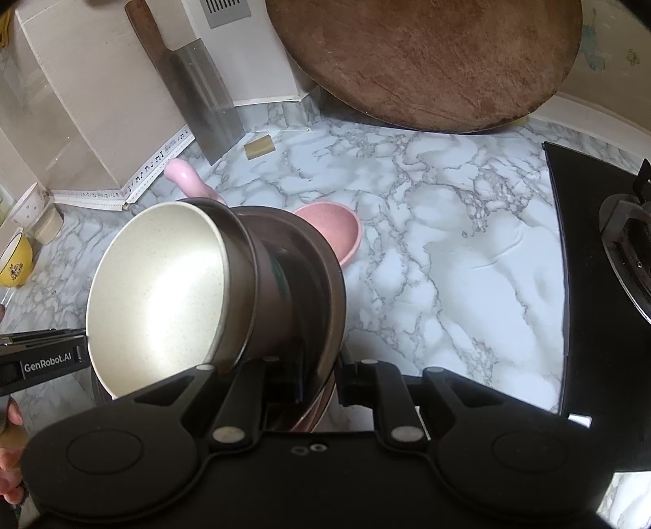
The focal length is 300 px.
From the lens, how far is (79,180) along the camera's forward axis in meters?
0.36

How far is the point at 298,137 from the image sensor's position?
422 mm

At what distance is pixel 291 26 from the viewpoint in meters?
0.28

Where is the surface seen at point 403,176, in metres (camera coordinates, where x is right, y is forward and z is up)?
(0.096, 0.324, 0.114)

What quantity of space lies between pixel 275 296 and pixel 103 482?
0.10 metres

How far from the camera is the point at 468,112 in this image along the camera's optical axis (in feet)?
1.05

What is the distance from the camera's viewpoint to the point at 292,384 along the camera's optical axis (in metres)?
0.09

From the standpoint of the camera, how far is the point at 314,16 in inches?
10.27

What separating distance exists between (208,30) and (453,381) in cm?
51.5

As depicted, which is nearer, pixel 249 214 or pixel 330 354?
pixel 330 354

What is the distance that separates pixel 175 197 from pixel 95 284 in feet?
0.96

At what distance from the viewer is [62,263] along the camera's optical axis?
41.4 centimetres

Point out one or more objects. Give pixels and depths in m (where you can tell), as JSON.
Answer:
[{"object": "cleaver", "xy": [204, 106], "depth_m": 0.382}, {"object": "pink dish", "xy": [342, 232], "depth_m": 0.228}, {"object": "yellow bowl", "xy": [16, 261]}, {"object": "small yellowish block", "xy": [258, 145], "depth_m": 0.410}, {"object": "round wooden board", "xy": [427, 61], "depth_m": 0.278}, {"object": "black gas hob", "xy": [602, 261]}]

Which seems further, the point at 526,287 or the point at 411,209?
the point at 411,209

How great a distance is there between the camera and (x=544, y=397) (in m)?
0.17

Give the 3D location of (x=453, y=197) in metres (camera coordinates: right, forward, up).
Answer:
(0.142, 0.292, 0.084)

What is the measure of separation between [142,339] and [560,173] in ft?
1.50

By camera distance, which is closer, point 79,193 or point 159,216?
point 159,216
